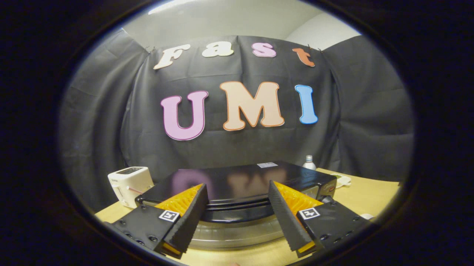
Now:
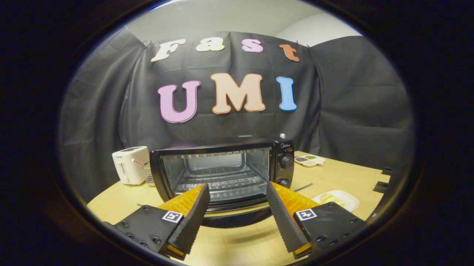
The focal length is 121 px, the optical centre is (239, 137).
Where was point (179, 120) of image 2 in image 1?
[186, 137]
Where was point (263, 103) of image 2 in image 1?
[282, 117]
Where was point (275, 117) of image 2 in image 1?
[295, 132]
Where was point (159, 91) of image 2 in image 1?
[162, 103]
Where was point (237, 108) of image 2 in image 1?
[253, 123]
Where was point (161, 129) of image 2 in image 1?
[166, 146]
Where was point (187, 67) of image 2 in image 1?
[193, 75]
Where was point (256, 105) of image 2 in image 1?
[274, 120]
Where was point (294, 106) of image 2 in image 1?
[315, 118]
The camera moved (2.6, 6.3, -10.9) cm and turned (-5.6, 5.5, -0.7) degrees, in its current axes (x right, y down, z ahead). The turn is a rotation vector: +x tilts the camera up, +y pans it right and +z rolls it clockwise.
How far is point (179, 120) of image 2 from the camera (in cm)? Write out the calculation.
In image 1: (186, 137)
Lens distortion: too large to triangulate
Depth ≈ 70.3 cm
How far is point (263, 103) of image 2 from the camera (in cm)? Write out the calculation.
In image 1: (282, 117)
Lens distortion: too large to triangulate
Depth ≈ 79.0 cm
